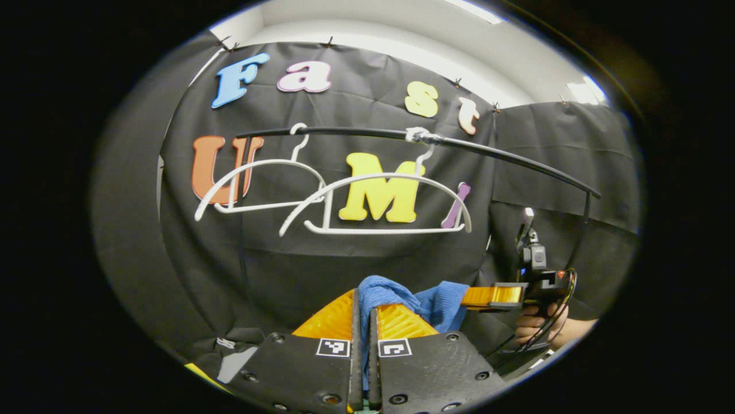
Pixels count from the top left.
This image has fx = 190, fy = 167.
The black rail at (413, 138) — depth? about 25.1 centimeters
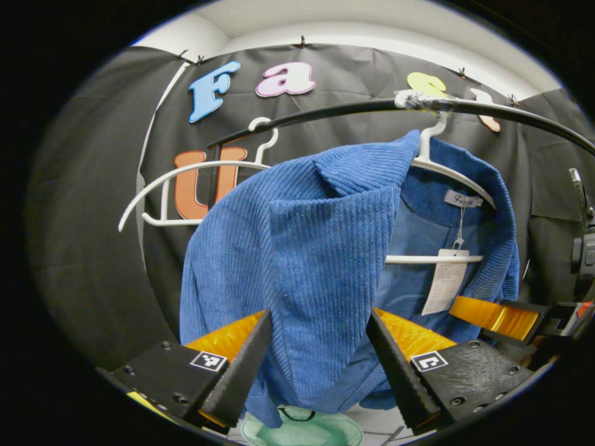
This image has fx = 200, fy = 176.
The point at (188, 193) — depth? about 61.5 centimeters
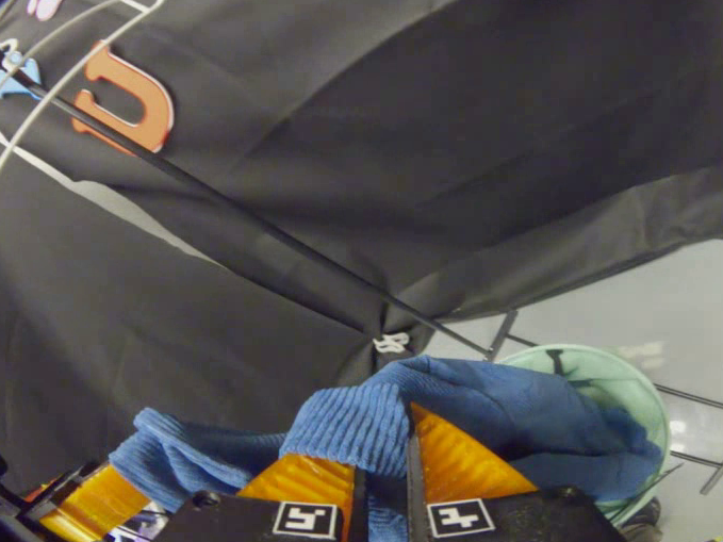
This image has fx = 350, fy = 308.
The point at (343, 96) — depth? about 48.6 centimeters
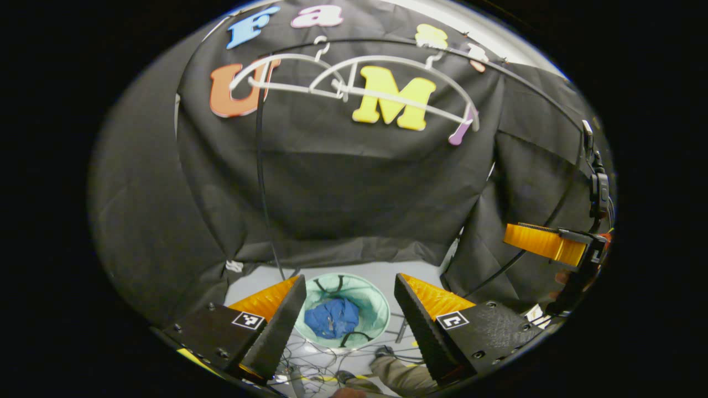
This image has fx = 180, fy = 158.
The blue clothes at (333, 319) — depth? about 53.3 centimeters
